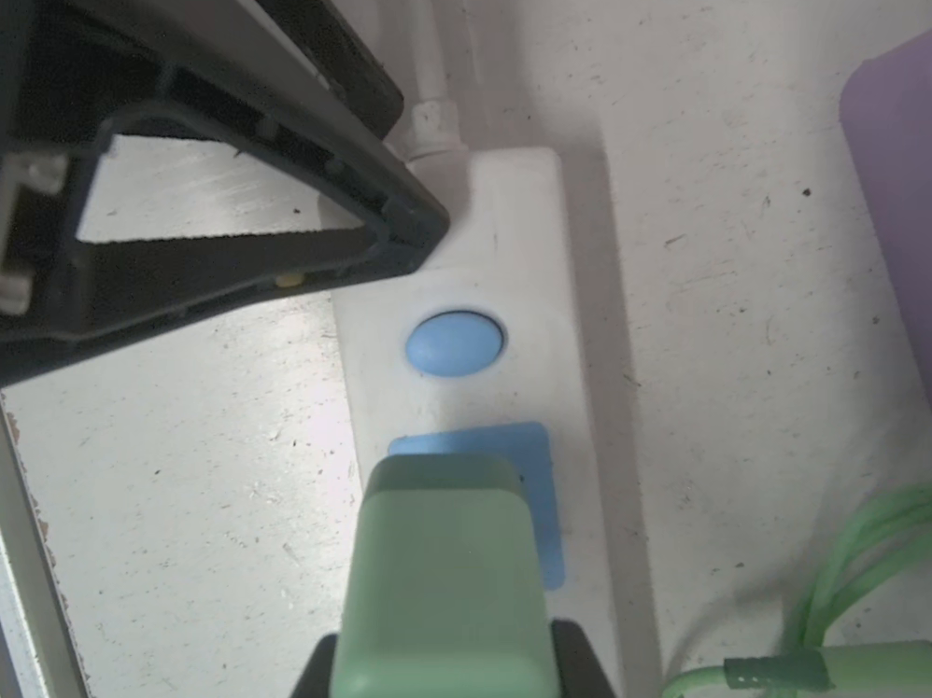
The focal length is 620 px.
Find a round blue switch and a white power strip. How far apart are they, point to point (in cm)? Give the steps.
Round blue switch: pixel (454, 344), depth ≈ 12.3 cm
White power strip: pixel (498, 271), depth ≈ 12.4 cm
Difference in the image plane ≈ 1.6 cm
Depth difference = 12.4 − 12.3 = 0.1 cm
Total distance = √(difference in the image plane² + depth difference²) = √(1.6² + 0.1²) = 1.6 cm
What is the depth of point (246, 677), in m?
0.17
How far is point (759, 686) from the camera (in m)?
0.13
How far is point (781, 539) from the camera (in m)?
0.15
